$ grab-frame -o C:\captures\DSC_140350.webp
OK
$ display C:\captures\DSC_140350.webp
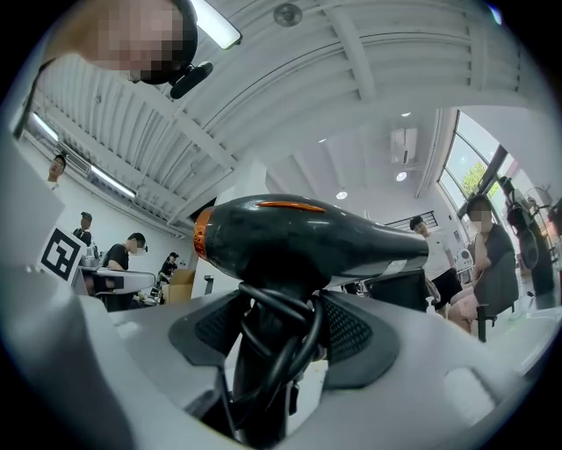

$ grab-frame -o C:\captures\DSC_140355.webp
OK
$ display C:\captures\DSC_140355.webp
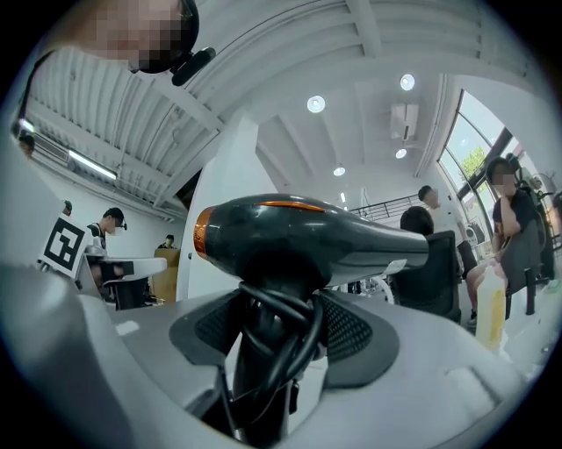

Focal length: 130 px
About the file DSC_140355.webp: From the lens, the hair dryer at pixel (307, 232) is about 9cm away.
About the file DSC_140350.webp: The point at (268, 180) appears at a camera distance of 625cm.
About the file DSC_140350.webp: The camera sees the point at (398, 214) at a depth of 509cm.
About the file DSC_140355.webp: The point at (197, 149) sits 144cm from the camera.
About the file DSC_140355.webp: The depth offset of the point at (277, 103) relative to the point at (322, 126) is -311cm.
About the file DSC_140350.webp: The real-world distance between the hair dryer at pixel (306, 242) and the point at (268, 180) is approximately 656cm.
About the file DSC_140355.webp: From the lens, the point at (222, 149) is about 91cm away.
